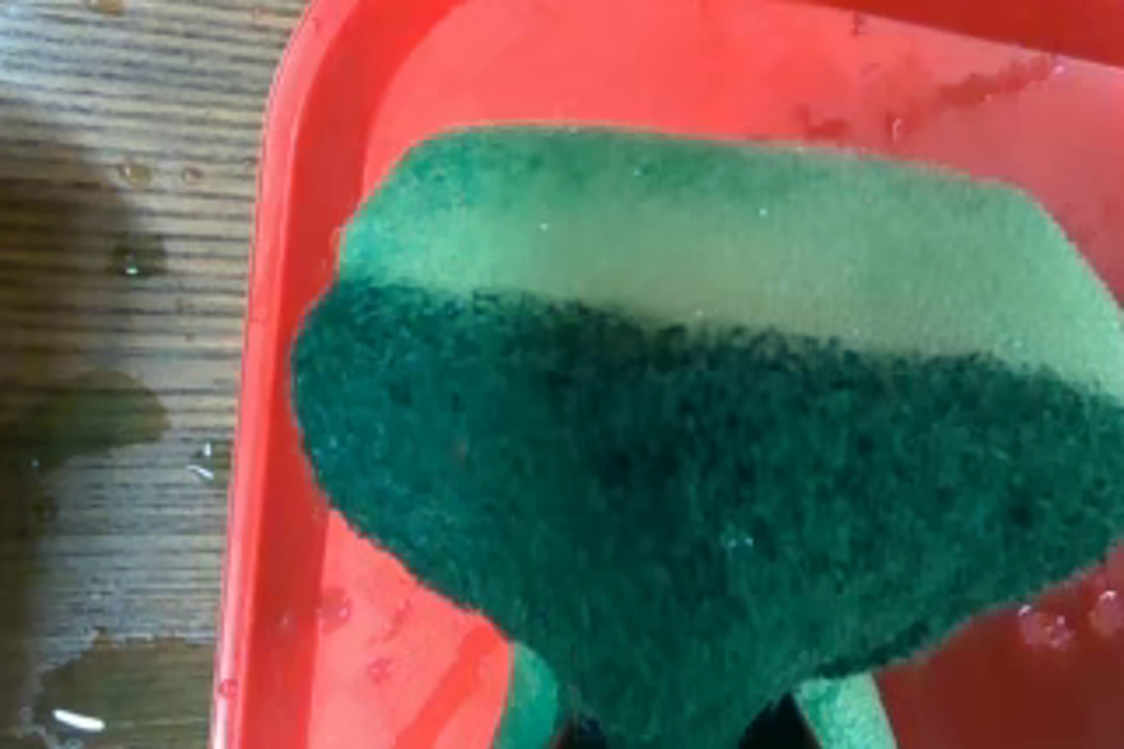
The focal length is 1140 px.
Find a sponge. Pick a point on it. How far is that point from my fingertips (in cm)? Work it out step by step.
Where the fingertips would meet: at (684, 734), depth ≈ 9.5 cm
Sponge: at (726, 393), depth ≈ 6.8 cm
Ahead = object depth - fingertip depth = 6.8 - 9.5 = -2.7 cm
Right of the fingertips ≈ 0.3 cm
Down from the fingertips ≈ -3.0 cm
Straight-line distance = √(ahead² + right² + down²) = √((-2.7)² + 0.3² + (-3.0)²) = 4.0 cm
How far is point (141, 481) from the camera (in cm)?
17.0
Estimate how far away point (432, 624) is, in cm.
18.6
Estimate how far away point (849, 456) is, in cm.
6.9
